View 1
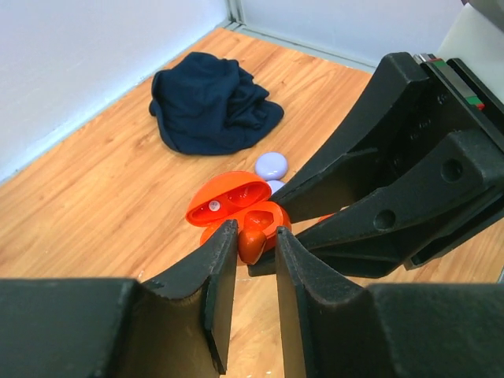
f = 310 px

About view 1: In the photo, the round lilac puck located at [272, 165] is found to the right of the gripper.
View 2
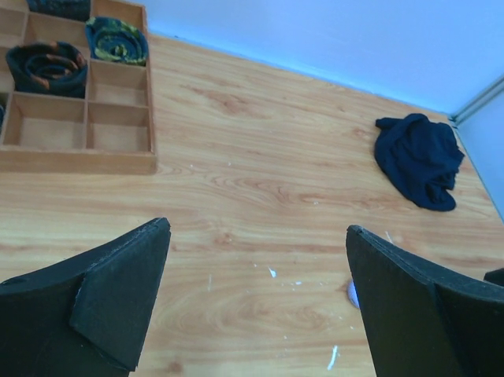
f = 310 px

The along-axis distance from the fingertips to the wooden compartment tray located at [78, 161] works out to 0.194 metres.
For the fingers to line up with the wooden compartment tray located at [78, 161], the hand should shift 0.231 metres left.
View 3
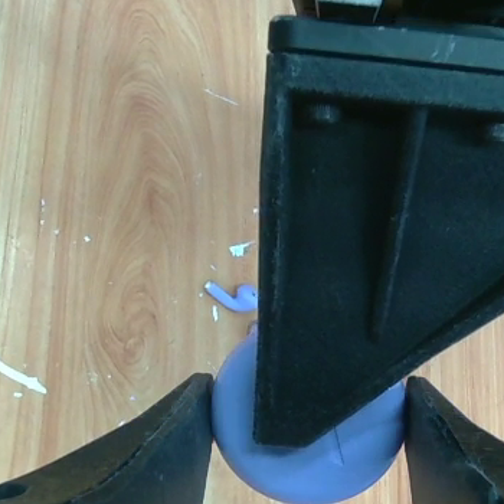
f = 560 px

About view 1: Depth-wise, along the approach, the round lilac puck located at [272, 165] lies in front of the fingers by 0.242 metres.
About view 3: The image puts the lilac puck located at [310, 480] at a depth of 0.135 metres.
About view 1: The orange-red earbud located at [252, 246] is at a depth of 0.149 metres.
